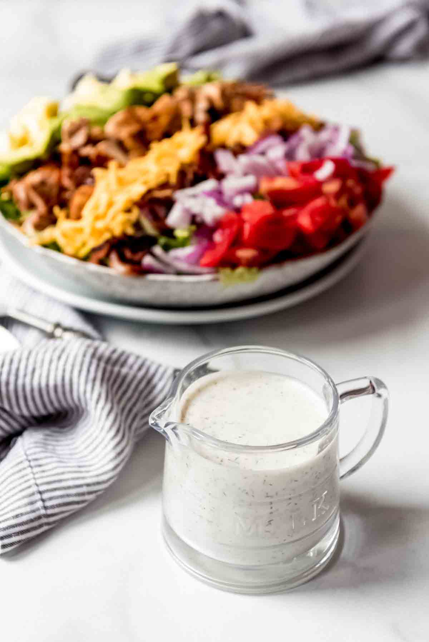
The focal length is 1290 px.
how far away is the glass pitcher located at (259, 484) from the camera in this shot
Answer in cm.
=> 55.1 centimeters
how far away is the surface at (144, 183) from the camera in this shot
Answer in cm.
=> 74.2 centimeters
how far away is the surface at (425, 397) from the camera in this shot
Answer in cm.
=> 68.8 centimeters
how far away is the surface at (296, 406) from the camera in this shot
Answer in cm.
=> 58.2 centimeters
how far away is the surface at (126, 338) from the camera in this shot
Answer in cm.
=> 74.0 centimeters
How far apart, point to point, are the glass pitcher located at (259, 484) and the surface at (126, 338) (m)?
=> 0.210 meters
